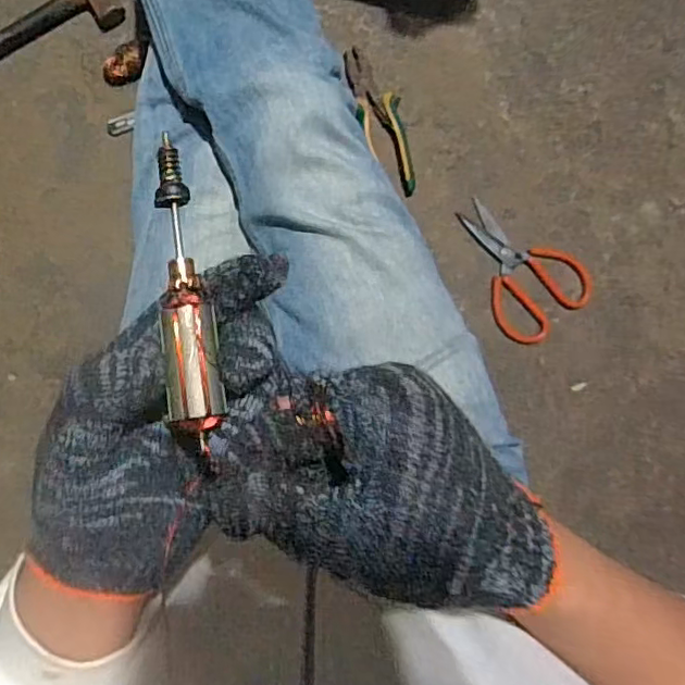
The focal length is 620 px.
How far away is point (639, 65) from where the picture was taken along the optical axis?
2.625ft

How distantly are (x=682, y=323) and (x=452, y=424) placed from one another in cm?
75.2

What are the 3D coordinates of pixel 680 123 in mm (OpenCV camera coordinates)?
(413, -278, 814)

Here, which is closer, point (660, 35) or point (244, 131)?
point (244, 131)

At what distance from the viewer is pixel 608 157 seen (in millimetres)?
816

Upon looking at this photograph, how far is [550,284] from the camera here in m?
0.837

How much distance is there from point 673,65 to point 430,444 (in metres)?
0.792

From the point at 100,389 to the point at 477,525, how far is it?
0.462 ft

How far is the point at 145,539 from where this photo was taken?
0.827 feet

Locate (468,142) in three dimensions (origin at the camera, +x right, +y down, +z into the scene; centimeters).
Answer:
(15.6, -25.8, 79.7)

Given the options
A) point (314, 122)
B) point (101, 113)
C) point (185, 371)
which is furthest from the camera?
point (101, 113)

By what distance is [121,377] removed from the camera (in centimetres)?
21.6

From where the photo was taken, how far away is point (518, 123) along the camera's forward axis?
31.60 inches

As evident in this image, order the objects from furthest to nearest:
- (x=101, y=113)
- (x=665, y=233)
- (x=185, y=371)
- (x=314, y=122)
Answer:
(x=665, y=233) → (x=101, y=113) → (x=314, y=122) → (x=185, y=371)

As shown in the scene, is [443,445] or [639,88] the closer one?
[443,445]

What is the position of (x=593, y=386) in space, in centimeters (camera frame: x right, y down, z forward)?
(31.8, 5.0, 87.6)

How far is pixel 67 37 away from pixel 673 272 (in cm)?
83.4

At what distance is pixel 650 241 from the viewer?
0.840m

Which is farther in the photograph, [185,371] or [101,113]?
[101,113]

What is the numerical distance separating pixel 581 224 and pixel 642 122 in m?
0.145

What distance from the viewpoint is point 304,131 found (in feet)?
1.630

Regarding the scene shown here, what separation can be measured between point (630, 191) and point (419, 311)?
18.23 inches

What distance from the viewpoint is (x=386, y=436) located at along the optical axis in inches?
8.60
